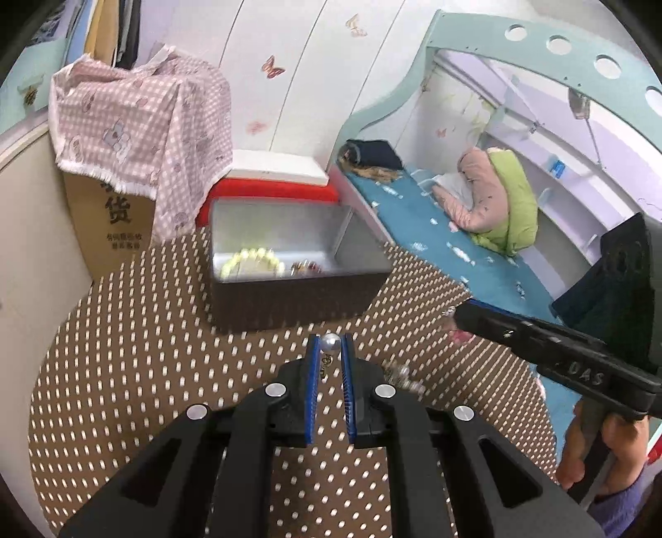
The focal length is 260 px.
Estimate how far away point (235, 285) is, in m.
0.155
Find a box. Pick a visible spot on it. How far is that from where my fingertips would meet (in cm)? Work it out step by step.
Where the fingertips would meet: at (332, 344), depth ≈ 13.1 cm
Box: at (325, 234), depth ≈ 28.1 cm
Ahead = object depth - fingertip depth = 28.1 - 13.1 = 15.0 cm
Right of the fingertips ≈ -0.8 cm
Down from the fingertips ≈ -8.2 cm
Total distance = √(ahead² + right² + down²) = √(15.0² + (-0.8)² + (-8.2)²) = 17.1 cm
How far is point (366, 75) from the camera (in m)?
1.129
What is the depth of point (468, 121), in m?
1.495
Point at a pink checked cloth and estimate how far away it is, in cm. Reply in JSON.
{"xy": [150, 129], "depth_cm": 43.3}
